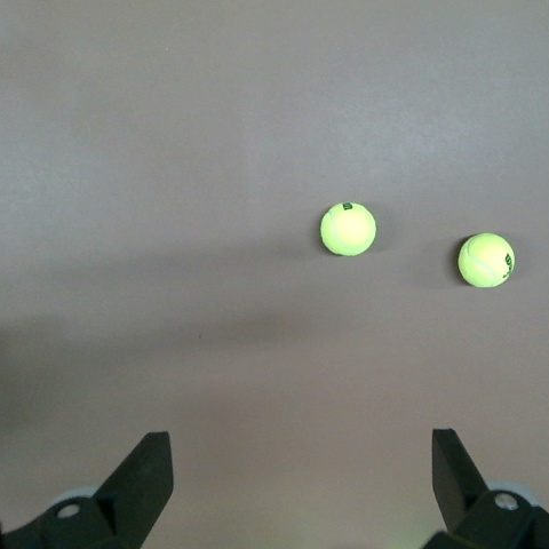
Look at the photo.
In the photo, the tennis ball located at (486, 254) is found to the right of the gripper.
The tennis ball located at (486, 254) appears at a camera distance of twenty-one inches.
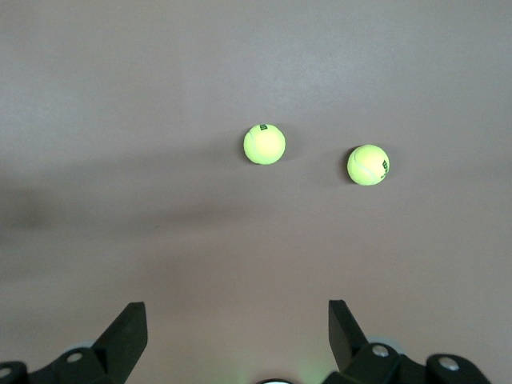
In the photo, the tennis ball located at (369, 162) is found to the right of the gripper.
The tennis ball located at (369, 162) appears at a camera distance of twenty inches.
